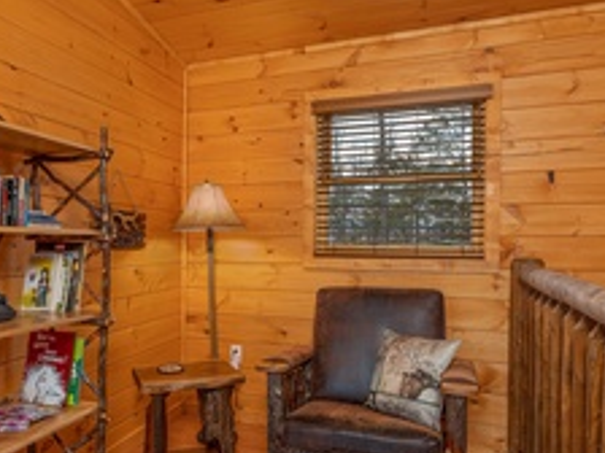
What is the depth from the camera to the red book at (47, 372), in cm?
205.1
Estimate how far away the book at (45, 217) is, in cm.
190.2
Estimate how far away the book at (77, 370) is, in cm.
205.7
